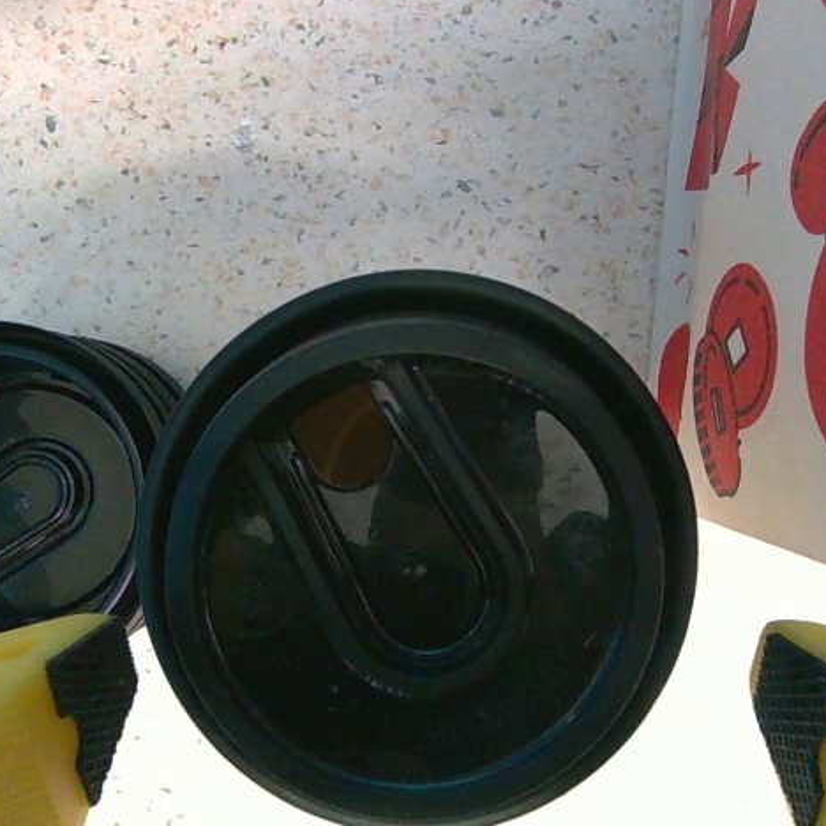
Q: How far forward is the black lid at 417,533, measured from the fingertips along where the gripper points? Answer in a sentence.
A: The black lid at 417,533 lies ahead of the gripper tips, along the gripper axis, by 1.2 cm.
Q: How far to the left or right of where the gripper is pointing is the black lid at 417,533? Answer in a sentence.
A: The arm's lateral step to align the jaws with the black lid at 417,533 is 0.3 cm to the left.
